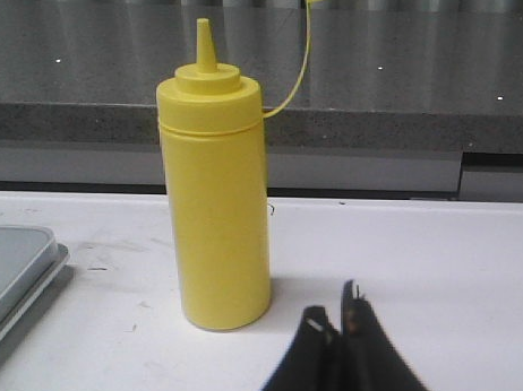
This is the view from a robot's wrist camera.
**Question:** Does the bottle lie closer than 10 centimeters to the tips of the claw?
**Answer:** Nope.

